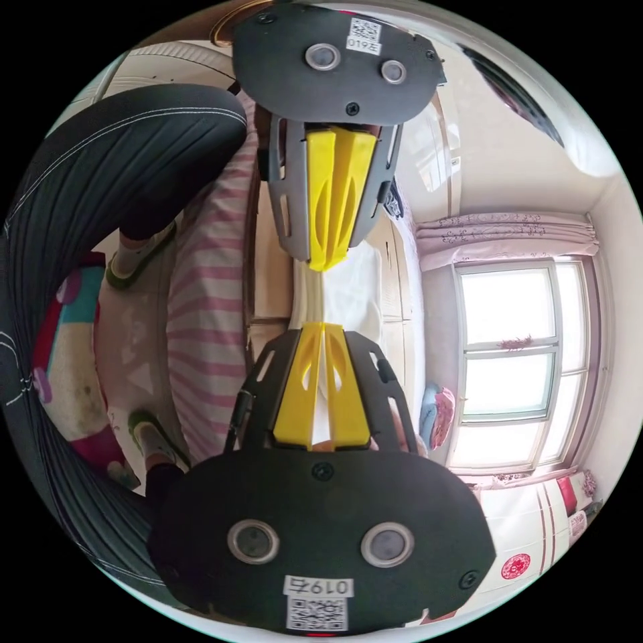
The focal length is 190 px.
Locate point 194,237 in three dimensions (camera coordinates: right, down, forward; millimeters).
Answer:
(-223, -162, 264)

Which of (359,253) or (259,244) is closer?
(259,244)

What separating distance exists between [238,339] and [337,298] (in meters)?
0.21

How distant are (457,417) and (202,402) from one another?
12.980 ft

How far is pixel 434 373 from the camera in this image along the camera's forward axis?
9.473 feet

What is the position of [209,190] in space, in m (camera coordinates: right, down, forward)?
(-0.216, -0.270, 0.268)

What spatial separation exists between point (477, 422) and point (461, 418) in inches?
14.80

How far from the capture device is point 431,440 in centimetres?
224.9

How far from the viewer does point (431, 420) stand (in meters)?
2.25

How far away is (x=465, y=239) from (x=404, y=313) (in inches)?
97.95

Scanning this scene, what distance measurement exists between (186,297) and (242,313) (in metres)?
0.14

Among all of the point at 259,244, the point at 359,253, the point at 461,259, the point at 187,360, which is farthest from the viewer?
the point at 461,259

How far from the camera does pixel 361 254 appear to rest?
47.9 cm

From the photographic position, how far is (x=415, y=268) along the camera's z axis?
7.191 feet

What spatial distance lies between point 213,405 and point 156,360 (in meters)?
0.75

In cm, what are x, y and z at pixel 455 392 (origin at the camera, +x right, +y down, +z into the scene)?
(237.6, 112.1, 270.4)

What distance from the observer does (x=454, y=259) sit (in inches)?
98.27

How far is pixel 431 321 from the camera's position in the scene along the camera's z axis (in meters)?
2.91

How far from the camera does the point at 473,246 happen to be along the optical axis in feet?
7.30

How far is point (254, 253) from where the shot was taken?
240 mm

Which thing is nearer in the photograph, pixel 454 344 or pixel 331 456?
pixel 331 456

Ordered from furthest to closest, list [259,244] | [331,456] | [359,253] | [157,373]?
[157,373] > [359,253] > [259,244] > [331,456]
